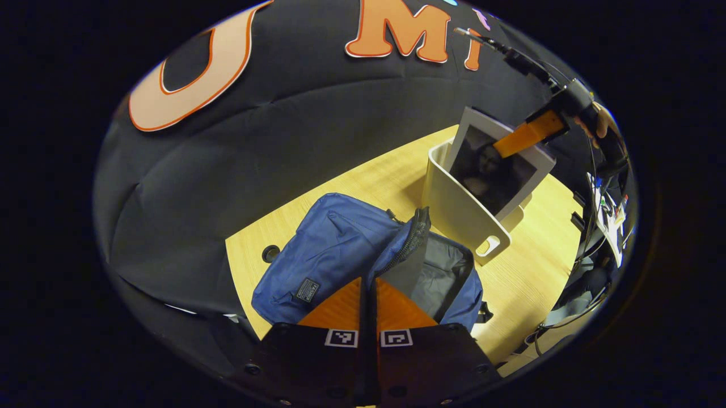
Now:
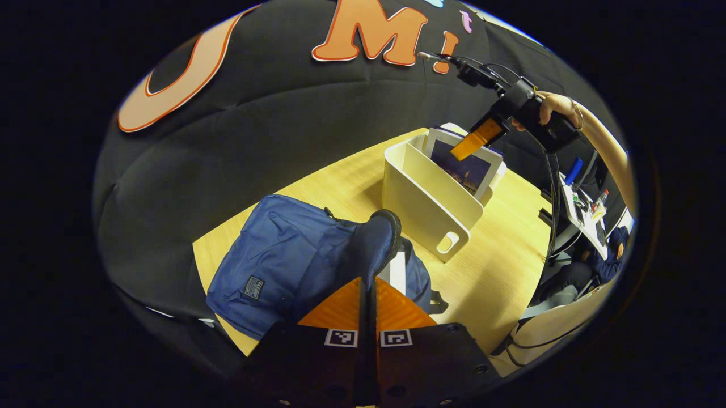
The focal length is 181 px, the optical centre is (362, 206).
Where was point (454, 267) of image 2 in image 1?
[490, 270]
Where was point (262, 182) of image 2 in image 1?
[298, 180]
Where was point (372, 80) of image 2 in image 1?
[407, 77]
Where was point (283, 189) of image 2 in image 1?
[319, 187]
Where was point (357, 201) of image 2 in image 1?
[396, 200]
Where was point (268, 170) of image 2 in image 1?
[305, 168]
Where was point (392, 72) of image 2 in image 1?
[425, 69]
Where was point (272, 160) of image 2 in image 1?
[309, 158]
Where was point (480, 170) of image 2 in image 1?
[521, 171]
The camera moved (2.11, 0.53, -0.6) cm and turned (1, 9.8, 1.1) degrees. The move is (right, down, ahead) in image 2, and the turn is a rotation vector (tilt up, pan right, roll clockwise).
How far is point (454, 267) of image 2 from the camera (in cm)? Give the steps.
In image 1: (490, 270)
Lens distortion: too large to triangulate
Depth ~ 32.5 cm
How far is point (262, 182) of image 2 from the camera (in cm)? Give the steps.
In image 1: (298, 180)
Lens distortion: too large to triangulate
Depth ~ 41.2 cm
